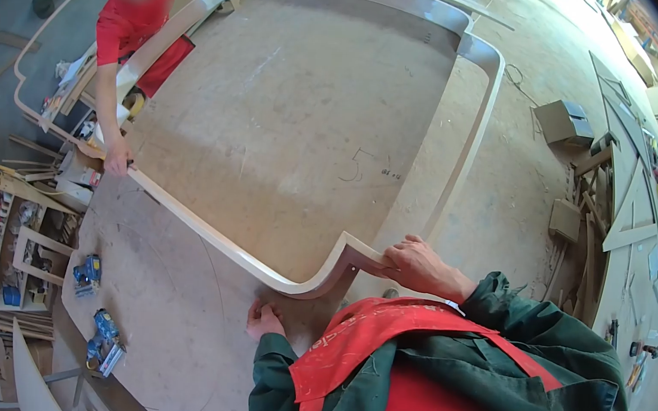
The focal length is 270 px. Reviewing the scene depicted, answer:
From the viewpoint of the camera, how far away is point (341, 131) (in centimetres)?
73.2

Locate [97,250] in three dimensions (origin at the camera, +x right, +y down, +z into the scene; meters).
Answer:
(-0.832, 0.131, 0.673)

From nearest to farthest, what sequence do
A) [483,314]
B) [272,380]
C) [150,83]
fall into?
1. [483,314]
2. [272,380]
3. [150,83]

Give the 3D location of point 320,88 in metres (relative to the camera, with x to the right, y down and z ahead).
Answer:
(-0.023, -0.376, 0.790)

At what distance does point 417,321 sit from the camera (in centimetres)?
31.1

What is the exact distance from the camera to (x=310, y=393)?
0.806 ft

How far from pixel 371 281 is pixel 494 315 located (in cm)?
104.1

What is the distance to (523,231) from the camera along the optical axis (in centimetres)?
142.3

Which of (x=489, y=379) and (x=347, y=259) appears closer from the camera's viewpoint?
(x=489, y=379)

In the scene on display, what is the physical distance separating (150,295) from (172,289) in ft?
0.315

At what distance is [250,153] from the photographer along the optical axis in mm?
723

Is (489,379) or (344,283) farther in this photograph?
(344,283)

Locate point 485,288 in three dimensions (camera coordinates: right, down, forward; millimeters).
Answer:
(263, 129, 368)

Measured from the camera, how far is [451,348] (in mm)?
232

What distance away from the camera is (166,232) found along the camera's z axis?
0.672 m

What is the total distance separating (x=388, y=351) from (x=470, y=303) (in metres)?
0.209

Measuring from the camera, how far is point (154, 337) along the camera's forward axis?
586mm

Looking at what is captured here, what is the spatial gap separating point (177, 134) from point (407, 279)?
82.3cm

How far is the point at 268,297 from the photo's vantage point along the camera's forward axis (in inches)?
23.82

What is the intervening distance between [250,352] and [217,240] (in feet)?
0.979

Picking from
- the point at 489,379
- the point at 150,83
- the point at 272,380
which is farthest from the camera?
the point at 150,83

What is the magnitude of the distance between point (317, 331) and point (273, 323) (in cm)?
12.4

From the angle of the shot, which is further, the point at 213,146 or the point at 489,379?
the point at 213,146
